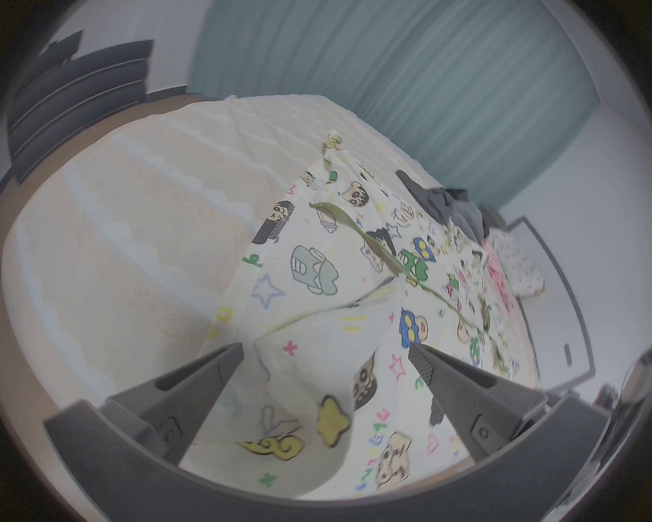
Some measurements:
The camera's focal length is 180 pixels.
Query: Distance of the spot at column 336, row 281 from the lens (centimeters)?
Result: 15.1cm.
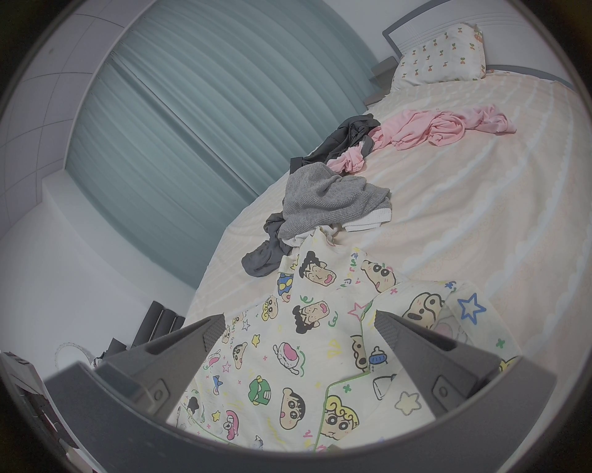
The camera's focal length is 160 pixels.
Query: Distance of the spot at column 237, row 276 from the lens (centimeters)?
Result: 49.0cm.
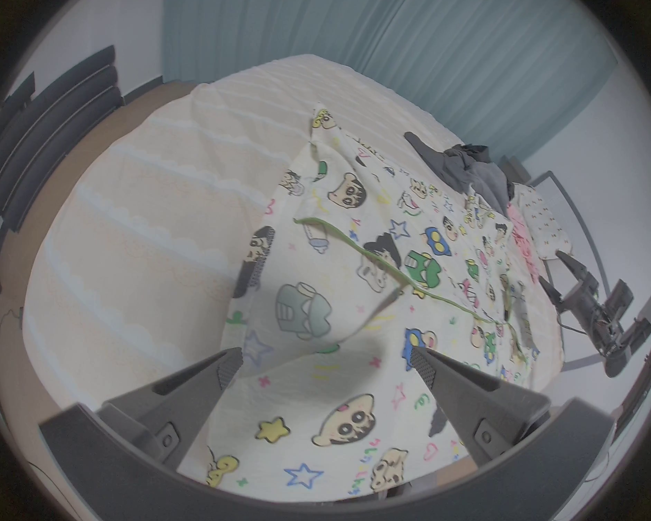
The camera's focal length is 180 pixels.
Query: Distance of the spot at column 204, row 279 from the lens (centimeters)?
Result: 12.0cm.
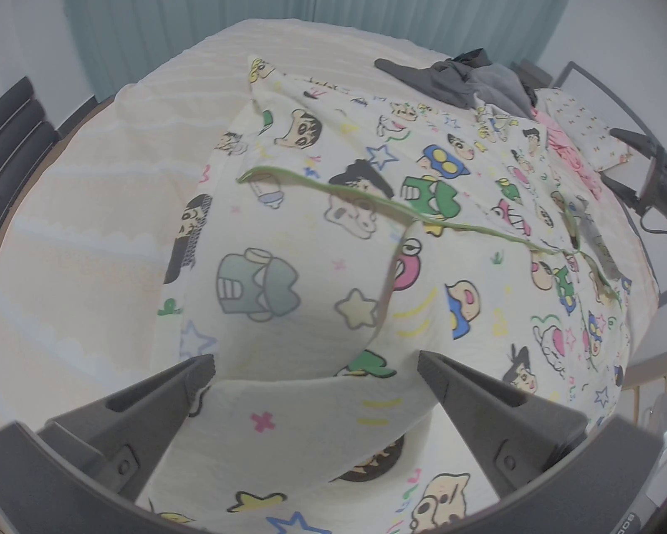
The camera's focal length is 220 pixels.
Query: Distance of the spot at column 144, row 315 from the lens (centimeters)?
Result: 9.3cm.
